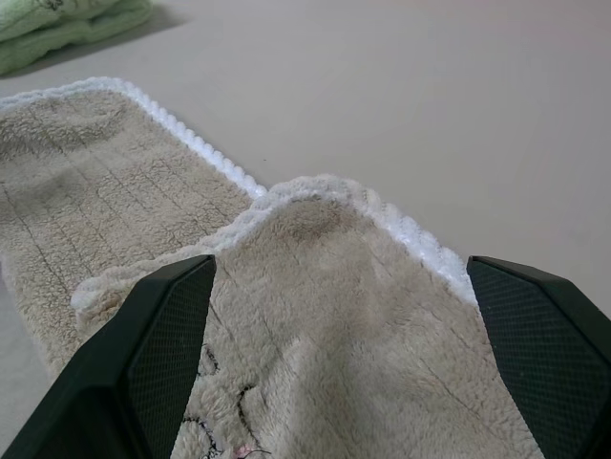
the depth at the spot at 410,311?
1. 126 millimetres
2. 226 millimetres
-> 1
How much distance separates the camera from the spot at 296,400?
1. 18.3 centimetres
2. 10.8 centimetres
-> 2
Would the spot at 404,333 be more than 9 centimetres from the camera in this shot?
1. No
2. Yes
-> 2
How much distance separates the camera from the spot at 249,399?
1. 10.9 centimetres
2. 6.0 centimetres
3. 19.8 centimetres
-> 1
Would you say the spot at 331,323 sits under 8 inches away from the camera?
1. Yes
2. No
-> 1
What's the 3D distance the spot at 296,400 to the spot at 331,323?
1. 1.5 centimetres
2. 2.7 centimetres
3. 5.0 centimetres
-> 2
